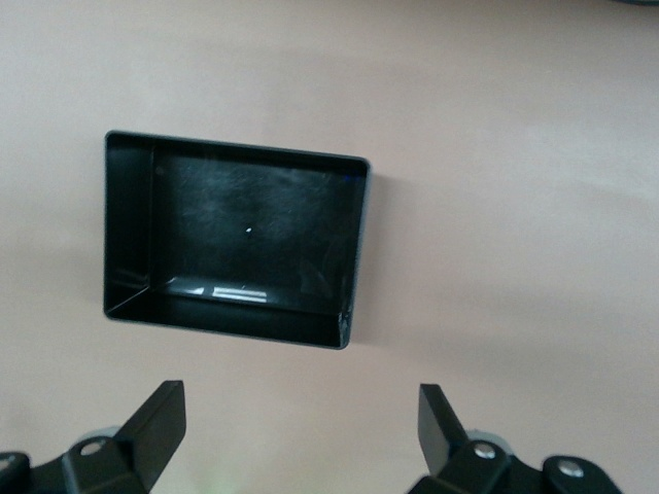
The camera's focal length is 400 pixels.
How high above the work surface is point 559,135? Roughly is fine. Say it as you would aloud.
Zero inches.
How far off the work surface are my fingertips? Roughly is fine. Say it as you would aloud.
Seventeen inches.
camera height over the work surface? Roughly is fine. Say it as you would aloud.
Twenty-three inches.
